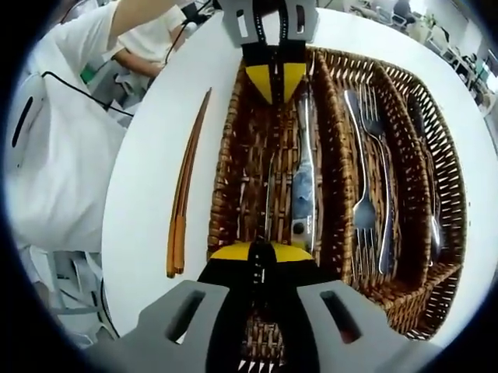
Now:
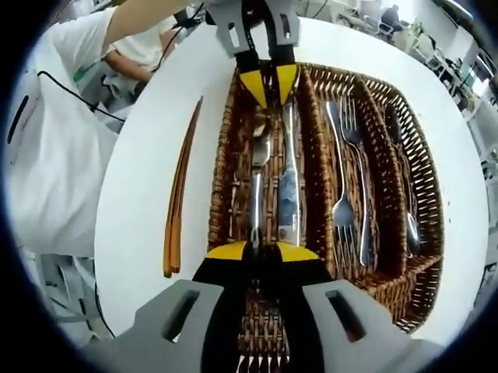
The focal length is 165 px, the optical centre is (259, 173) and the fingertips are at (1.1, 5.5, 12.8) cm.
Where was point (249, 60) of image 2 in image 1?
[257, 52]
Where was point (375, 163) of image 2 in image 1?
[399, 158]
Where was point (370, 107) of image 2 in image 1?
[392, 96]
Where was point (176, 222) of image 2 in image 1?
[180, 221]
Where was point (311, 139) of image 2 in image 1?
[329, 130]
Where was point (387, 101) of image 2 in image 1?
[408, 91]
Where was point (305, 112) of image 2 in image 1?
[322, 100]
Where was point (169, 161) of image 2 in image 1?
[176, 152]
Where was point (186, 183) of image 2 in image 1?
[192, 178]
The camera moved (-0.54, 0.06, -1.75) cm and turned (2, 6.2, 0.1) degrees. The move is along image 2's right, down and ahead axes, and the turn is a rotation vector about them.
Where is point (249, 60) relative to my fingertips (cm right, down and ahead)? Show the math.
Same point in image 1: (257, 52)
Lens distortion: too large to triangulate
Depth by eye ≈ 13.3 cm
Right of the camera ≈ -0.9 cm
Down from the camera ≈ -11.0 cm
From the fingertips = (right, down, depth) − fingertips = (-0.9, -11.0, 13.3) − (1.1, 5.5, 12.8) = (-2.0, -16.5, 0.5) cm
Would the fingertips close on that exact spot? no
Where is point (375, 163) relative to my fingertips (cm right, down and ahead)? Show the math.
Same point in image 1: (399, 158)
Lens distortion: too large to triangulate
Depth by eye ≈ 15.1 cm
Right of the camera ≈ 13.0 cm
Down from the camera ≈ -1.1 cm
From the fingertips = (right, down, depth) − fingertips = (13.0, -1.1, 15.1) − (1.1, 5.5, 12.8) = (11.9, -6.6, 2.3) cm
Would the fingertips close on that exact spot? no
